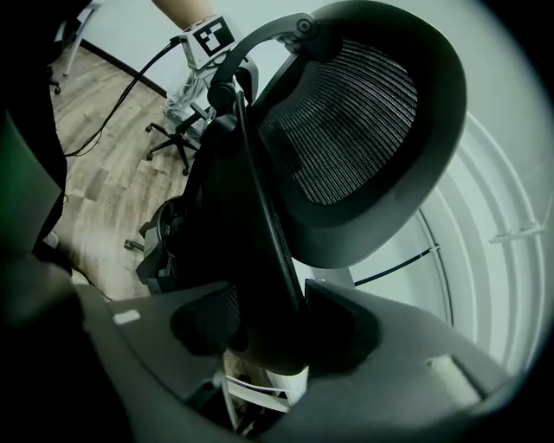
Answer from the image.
Depth of pixel (177, 182) from the viewer? -> 101.0cm
What's the 3D distance pixel (177, 182) to pixel (189, 120)? -> 56.1cm
What's the distance from my viewpoint to pixel (170, 184)? -> 94.8cm
From where this photo was taken, how far away is pixel (179, 182)? -> 103.7cm
Using depth, how far is pixel (179, 182) from pixel (180, 159)? -> 29.3cm
What distance is pixel (180, 159) from the camera at? -> 110.9cm
pixel (164, 177) vs pixel (189, 120), which is further away -> pixel (164, 177)
